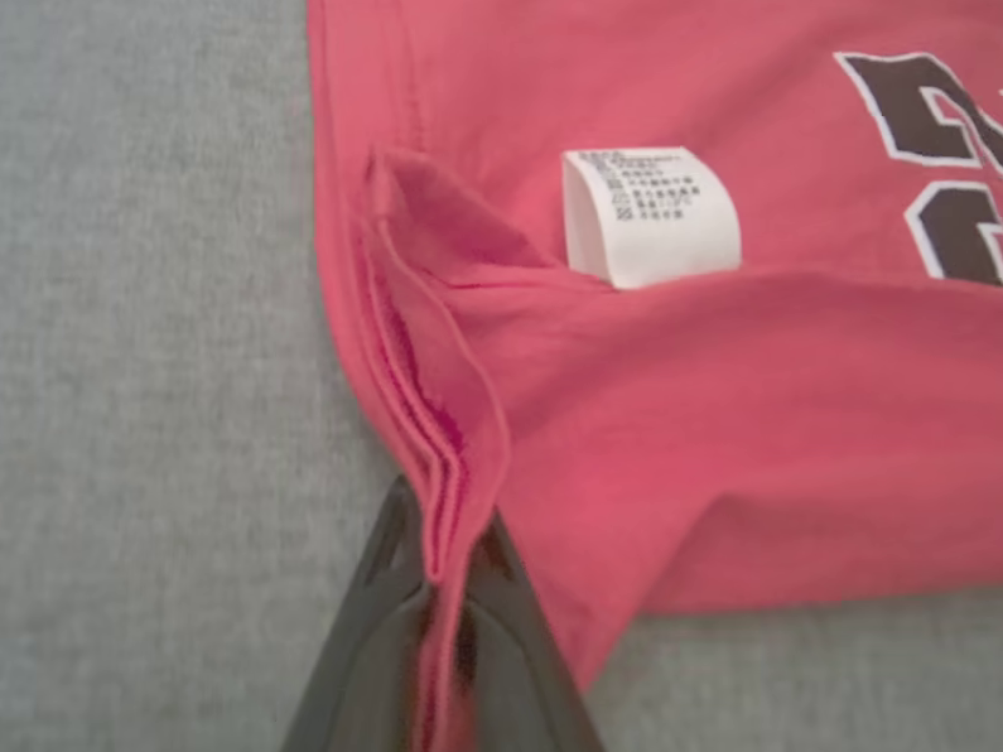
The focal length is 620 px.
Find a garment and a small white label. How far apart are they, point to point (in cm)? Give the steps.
Garment: pixel (922, 406), depth ≈ 12.3 cm
Small white label: pixel (654, 227), depth ≈ 11.1 cm
Gap in the image plane ≈ 6.8 cm
Depth gap = 12.3 − 11.1 = 1.2 cm
Total distance = √(gap in the image plane² + depth gap²) = √(6.8² + 1.2²) = 6.9 cm
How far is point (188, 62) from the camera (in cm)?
12.9
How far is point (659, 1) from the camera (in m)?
0.161
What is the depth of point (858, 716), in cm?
10.6
